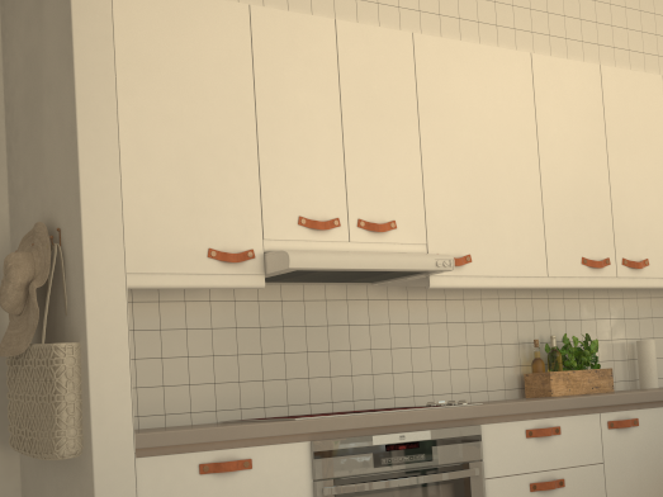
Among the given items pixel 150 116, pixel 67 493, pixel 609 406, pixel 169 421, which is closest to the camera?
pixel 67 493

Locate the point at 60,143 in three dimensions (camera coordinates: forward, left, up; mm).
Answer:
(3274, 765, 293)

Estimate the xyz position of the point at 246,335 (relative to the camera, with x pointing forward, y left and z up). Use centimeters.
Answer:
(405, 30, -31)

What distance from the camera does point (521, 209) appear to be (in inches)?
174

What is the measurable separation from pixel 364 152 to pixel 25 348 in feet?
4.60

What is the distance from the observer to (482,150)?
434 centimetres

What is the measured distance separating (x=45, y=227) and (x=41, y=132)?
31 cm

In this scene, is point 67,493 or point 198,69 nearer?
point 67,493

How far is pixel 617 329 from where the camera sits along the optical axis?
509 cm

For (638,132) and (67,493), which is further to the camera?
(638,132)

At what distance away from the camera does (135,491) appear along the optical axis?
10.2 ft

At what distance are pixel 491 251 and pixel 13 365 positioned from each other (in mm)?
1832

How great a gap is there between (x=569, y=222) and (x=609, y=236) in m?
0.23

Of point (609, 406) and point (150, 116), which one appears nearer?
point (150, 116)

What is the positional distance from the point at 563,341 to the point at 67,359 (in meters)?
2.36

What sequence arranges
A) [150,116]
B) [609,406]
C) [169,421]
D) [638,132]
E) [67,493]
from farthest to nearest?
1. [638,132]
2. [609,406]
3. [169,421]
4. [150,116]
5. [67,493]

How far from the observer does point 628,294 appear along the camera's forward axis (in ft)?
16.9

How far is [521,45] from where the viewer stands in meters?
4.54

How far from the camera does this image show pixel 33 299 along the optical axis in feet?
10.5

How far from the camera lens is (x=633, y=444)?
14.0ft

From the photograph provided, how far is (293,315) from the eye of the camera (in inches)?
164

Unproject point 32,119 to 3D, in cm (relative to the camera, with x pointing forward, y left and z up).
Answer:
(347, 89, 38)

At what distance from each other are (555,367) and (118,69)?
2168 millimetres
